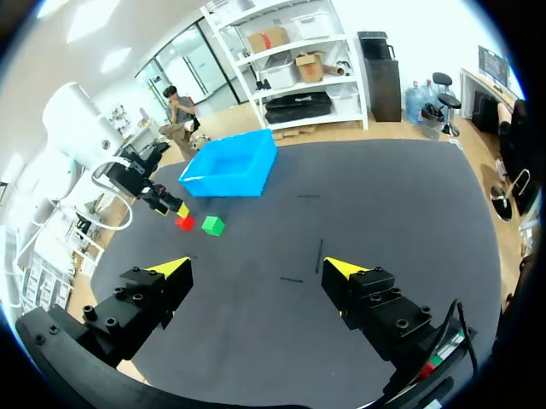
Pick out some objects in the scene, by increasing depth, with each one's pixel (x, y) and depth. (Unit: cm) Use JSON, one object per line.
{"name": "green cube", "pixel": [213, 226], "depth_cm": 35.0}
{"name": "red cube", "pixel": [187, 223], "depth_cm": 40.3}
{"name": "blue plastic bin", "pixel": [240, 165], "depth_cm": 50.2}
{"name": "cardboard box", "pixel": [310, 65], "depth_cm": 117.7}
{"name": "white metal shelf", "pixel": [329, 79], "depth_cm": 124.8}
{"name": "clear plastic storage box", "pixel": [280, 70], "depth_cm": 129.4}
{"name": "clear plastic storage box", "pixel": [344, 97], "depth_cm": 137.9}
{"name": "white metal shelf", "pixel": [332, 118], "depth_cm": 158.7}
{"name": "black bag", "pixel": [285, 108], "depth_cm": 173.2}

